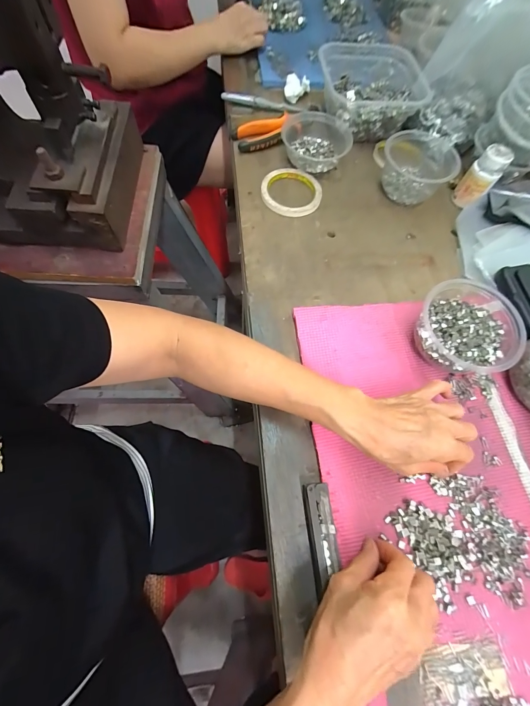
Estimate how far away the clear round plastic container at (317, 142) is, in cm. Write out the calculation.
Opposite edges: (281, 139), (352, 139)
Actual size ~ 12.1 cm
Apparent size = 352 - 281 = 71 px
Focal length ~ 310 px
Depth = focal length * actual size / apparent size = 310 * 12.1 / 71 = 52.8 cm
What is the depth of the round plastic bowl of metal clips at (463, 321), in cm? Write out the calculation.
Opposite edges: (414, 329), (525, 329)
Actual size ~ 13.7 cm
Apparent size = 525 - 414 = 111 px
Depth = focal length * actual size / apparent size = 310 * 13.7 / 111 = 38.3 cm
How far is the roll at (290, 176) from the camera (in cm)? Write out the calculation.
Opposite edges: (260, 193), (322, 193)
Actual size ~ 10.1 cm
Apparent size = 322 - 260 = 62 px
Depth = focal length * actual size / apparent size = 310 * 10.1 / 62 = 50.5 cm
